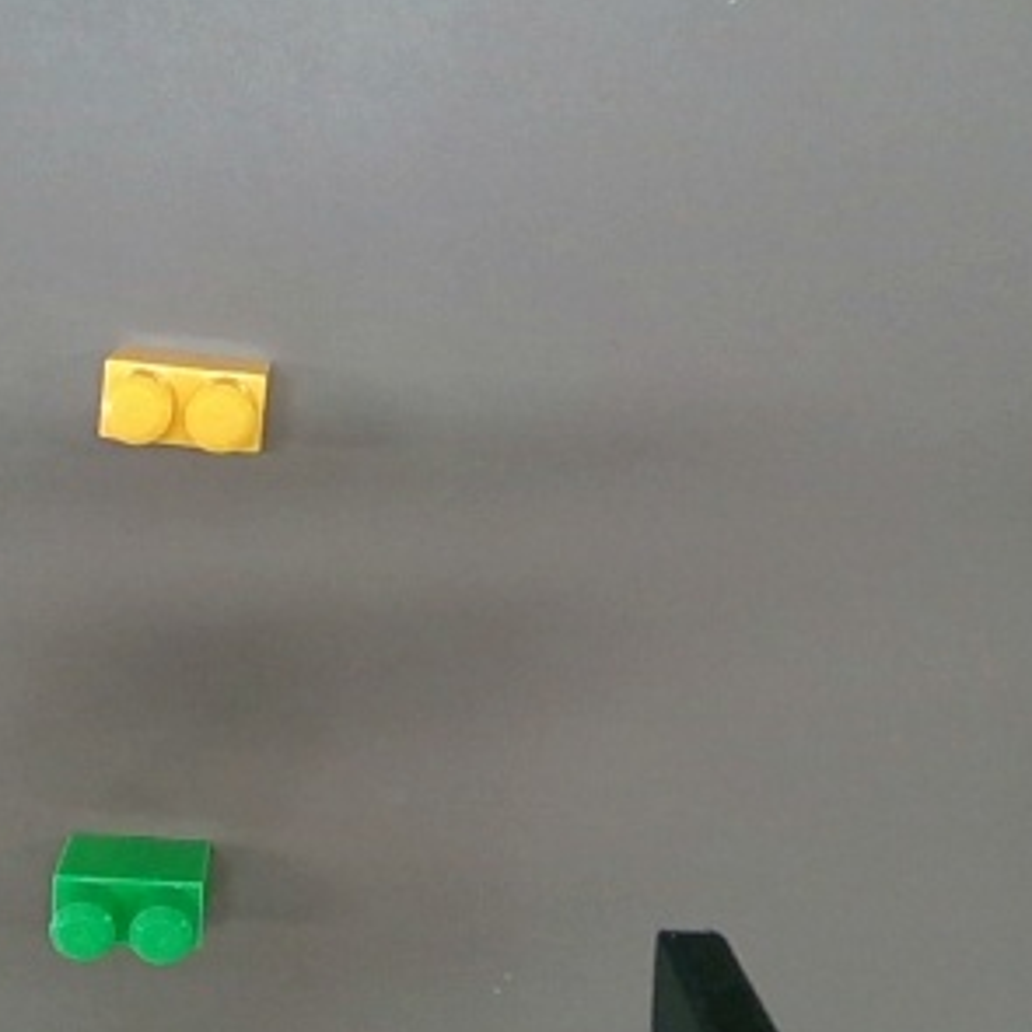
**Would swinging the camera right bring the yellow block located at (190,400) closer to the middle of the image?**
no

**In pixel coordinates where y counts downward from the top row, which of the green two-stud brick located at (138,890) or the yellow block located at (190,400) has the smaller y value?**
the yellow block

**To get the green two-stud brick located at (138,890) more centred, should the arm rotate the camera a bit left?**
yes

